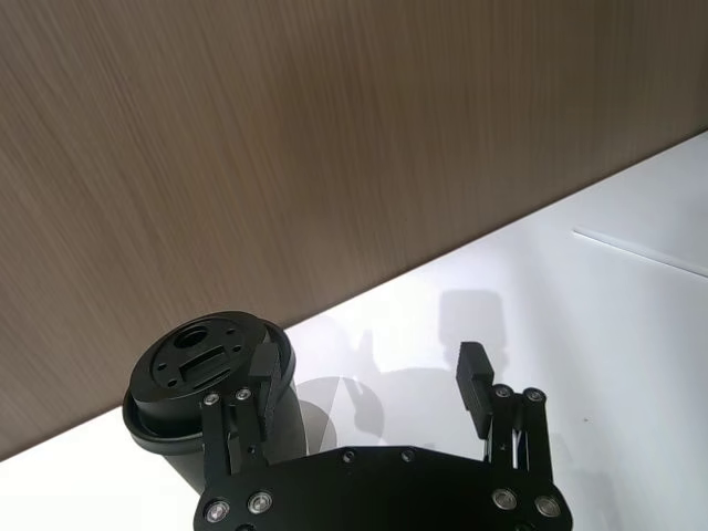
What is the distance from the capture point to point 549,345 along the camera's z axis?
317 millimetres

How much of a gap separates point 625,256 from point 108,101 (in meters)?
0.445

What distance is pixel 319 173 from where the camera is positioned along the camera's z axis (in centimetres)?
37.2

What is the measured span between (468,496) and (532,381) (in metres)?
0.207

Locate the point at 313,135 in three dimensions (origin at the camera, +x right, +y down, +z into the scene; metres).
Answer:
(-0.032, -0.108, 0.356)

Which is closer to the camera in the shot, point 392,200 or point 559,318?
point 559,318

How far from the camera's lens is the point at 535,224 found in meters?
0.477

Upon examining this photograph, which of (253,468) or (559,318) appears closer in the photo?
(253,468)

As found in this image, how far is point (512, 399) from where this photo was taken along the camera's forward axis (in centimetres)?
14.8

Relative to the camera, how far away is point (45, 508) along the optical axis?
290mm

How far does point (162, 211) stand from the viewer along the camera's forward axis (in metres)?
0.328

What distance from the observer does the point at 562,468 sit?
236 mm

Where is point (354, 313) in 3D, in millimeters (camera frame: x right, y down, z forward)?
(1, 39, 370)

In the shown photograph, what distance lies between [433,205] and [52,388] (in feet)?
1.212

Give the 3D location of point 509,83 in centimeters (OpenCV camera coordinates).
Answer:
(15.2, -17.9, 42.0)

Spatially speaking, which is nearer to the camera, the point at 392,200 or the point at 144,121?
the point at 144,121

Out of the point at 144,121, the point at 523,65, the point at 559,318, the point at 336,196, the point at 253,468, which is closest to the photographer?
the point at 253,468

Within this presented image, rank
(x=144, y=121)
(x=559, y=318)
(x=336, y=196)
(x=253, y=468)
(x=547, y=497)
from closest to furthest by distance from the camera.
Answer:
(x=547, y=497) → (x=253, y=468) → (x=144, y=121) → (x=559, y=318) → (x=336, y=196)

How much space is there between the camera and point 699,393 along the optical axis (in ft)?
0.881

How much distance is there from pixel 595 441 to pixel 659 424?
4.2 centimetres

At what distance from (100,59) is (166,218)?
0.112 m

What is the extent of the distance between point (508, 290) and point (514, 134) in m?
0.175

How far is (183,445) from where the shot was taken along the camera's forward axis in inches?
7.61
